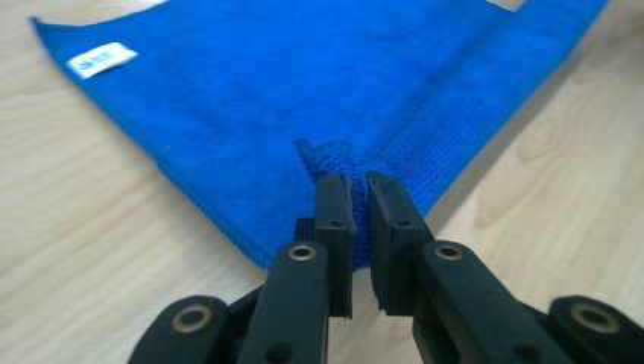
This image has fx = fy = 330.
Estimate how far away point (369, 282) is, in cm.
13.5
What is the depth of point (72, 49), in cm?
21.0
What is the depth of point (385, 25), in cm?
25.0
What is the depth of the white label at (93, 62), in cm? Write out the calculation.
Actual size ≈ 3.3 cm
Edge pixels: (74, 70), (126, 49)
Size in pixels = √((126 - 74)² + (70 - 49)²) = 56 px
Depth = focal length × actual size / size in pixels = 330 × 3.3 / 56 = 19.4 cm
